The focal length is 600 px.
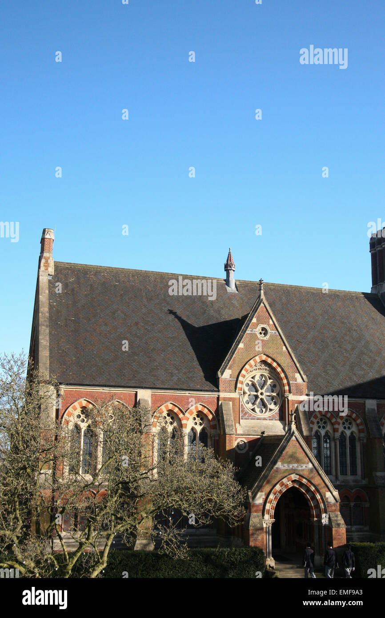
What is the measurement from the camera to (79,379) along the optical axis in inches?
1226

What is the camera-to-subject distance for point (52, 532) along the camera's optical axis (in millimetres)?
27438

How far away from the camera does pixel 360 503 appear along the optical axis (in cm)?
3438

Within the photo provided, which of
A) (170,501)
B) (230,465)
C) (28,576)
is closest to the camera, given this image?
(28,576)

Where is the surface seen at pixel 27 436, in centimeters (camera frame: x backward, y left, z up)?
(-2188, 601, -466)

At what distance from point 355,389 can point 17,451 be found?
21.3 meters

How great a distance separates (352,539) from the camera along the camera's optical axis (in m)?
33.4

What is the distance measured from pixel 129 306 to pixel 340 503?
1689 centimetres

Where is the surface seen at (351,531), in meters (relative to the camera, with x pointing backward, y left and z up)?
(-33.56, -8.89, -12.47)

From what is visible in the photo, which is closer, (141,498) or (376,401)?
(141,498)

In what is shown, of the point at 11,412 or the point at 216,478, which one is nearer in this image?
the point at 11,412

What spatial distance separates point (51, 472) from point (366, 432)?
1996 cm

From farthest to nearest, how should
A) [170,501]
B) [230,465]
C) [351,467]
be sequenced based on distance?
[351,467] → [230,465] → [170,501]

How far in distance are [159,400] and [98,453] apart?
441 cm

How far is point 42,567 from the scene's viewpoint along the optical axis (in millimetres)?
21422

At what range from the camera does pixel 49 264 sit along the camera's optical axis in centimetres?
3641

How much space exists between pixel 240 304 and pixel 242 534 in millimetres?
15341

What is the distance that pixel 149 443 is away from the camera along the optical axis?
27172mm

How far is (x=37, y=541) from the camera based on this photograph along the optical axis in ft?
66.2

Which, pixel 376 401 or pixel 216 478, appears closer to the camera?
pixel 216 478

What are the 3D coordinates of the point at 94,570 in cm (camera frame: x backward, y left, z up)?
(-2147, 349, -935)
